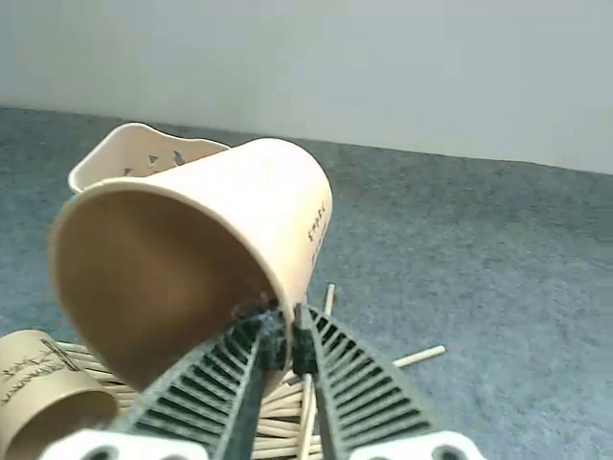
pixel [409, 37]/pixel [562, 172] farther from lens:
Pixel [562, 172].
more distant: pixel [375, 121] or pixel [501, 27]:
Pixel [375, 121].
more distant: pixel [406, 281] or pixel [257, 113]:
Pixel [257, 113].
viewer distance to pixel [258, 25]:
17.7 inches.
